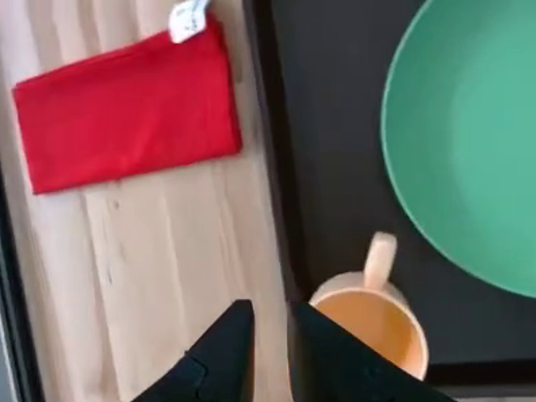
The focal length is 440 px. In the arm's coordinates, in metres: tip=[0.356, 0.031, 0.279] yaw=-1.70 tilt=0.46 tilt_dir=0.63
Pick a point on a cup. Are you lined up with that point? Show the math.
Cup: at (358, 298)
Where the gripper would land: (354, 263)
Gap right in the picture ≈ 0.007 m
Gap up in the picture ≈ -0.018 m
Picture right, in the arm's axes = (cos(yaw), sin(yaw)) = (cos(-1.70), sin(-1.70)) = (-0.129, -0.992)
Picture up, in the arm's axes = (-sin(yaw), cos(yaw)) = (0.992, -0.129)
Move = gap right * picture right + gap up * picture up = 0.007 * (-0.129, -0.992) + (-0.018) * (0.992, -0.129) = (-0.019, -0.005) m
New position = tip + move = (0.356, 0.031) + (-0.019, -0.005) = (0.337, 0.026) m
Length of the move = sqrt((-0.019)^2 + (-0.005)^2) = 0.01965 m
Lined up (within 0.02 m)? 0.01965 < 0.02, so yes
